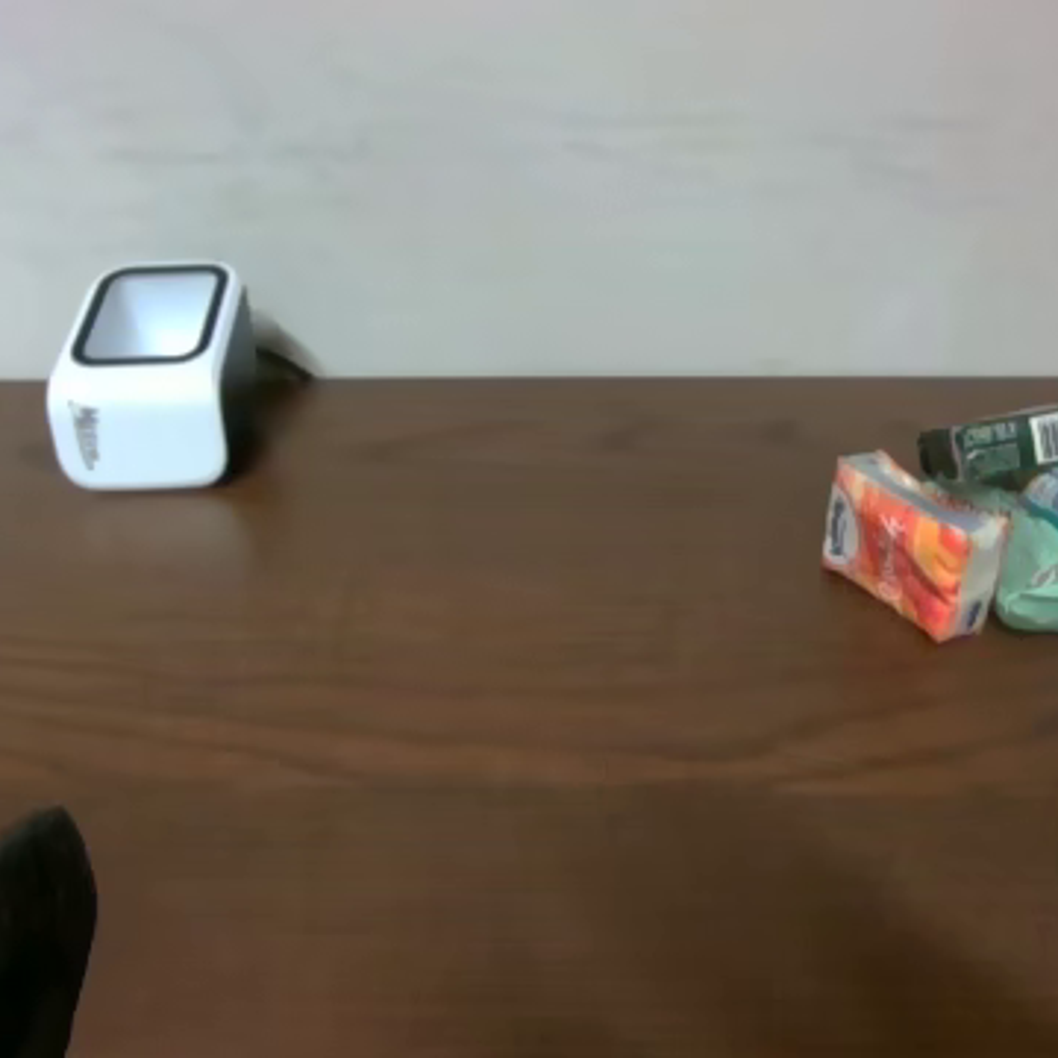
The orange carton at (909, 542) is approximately 5 cm in width.
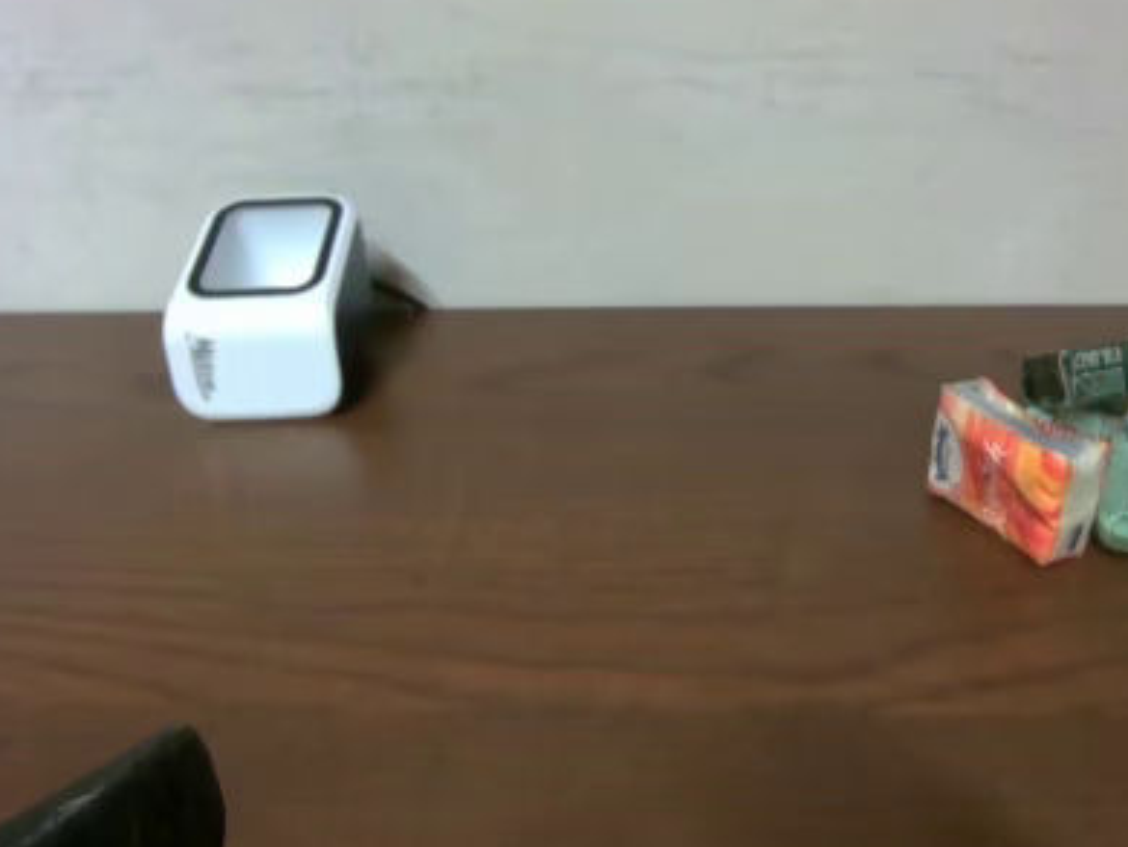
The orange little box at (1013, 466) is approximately 5 cm in width.
